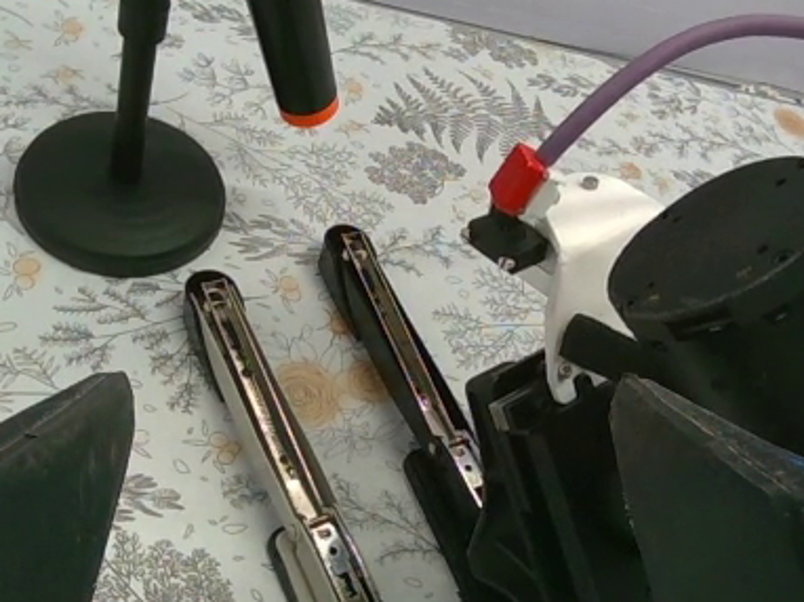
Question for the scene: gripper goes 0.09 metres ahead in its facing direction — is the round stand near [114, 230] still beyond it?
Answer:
yep
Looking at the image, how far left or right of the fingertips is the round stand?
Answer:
Approximately 0.141 metres left.
